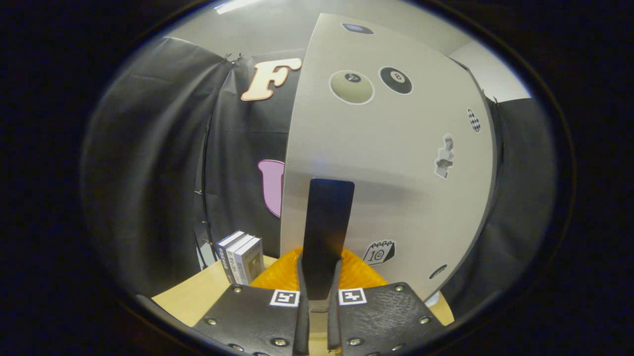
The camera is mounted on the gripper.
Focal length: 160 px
The z-distance from the camera to the pale cabinet door at (396,163) is 5.6 inches.
The z-distance from the camera to the dark flat handle at (327,232) is 4.6 inches.
The z-distance from the camera to the spot at pixel (375,150) is 5.4 inches.
The z-distance from the camera to the spot at pixel (429,158) is 5.7 inches.
The z-distance from the camera to the spot at pixel (402,163) is 5.6 inches.
The z-distance from the camera to the spot at pixel (430,191) is 5.9 inches.
The spot at pixel (404,115) is at a depth of 5.4 inches.
